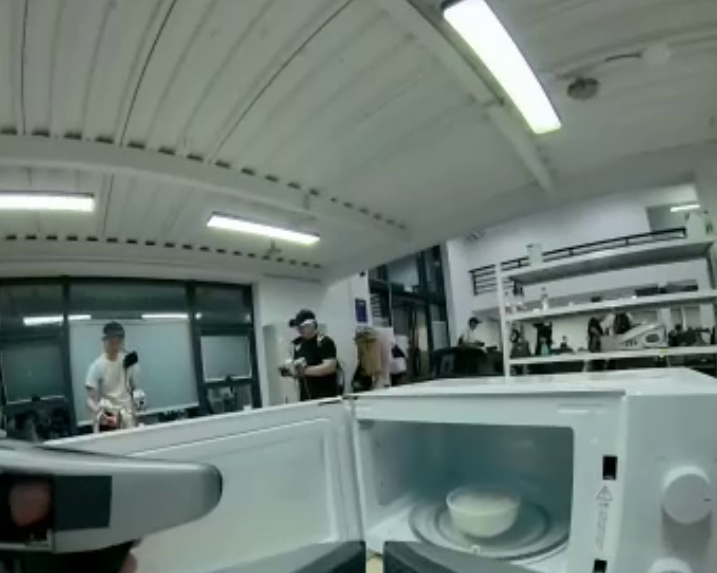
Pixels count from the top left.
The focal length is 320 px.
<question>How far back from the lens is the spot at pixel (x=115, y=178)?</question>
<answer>2.6 metres.</answer>
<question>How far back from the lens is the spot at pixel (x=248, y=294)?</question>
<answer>5.1 metres.</answer>
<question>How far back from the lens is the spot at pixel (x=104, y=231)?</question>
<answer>3.3 metres.</answer>
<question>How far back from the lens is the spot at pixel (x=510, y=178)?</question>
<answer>3.3 metres.</answer>
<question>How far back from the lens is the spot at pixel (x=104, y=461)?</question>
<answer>0.1 metres.</answer>
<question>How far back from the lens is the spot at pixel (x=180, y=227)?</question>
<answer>3.7 metres.</answer>
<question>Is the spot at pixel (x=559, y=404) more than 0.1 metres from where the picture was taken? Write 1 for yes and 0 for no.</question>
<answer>1</answer>
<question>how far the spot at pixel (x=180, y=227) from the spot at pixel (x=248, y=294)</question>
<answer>1.7 metres.</answer>
